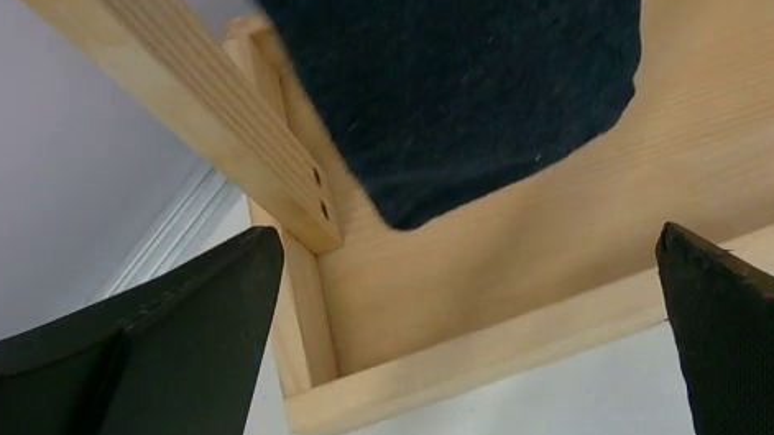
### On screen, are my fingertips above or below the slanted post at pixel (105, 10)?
below

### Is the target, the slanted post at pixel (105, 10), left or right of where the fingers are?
left

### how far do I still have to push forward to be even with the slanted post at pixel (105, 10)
5.9 cm

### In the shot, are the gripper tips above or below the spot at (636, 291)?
above

